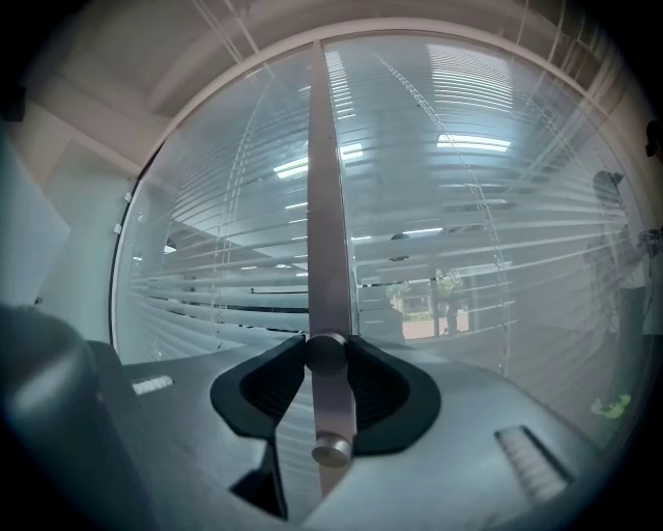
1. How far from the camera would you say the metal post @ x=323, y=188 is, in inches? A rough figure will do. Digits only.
5
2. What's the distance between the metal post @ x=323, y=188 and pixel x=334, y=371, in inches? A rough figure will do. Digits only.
6
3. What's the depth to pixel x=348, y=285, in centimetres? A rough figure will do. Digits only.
12
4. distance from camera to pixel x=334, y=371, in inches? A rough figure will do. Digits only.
4
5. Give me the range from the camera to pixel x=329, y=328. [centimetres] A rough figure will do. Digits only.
11
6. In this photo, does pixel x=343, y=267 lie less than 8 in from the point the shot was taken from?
Yes.
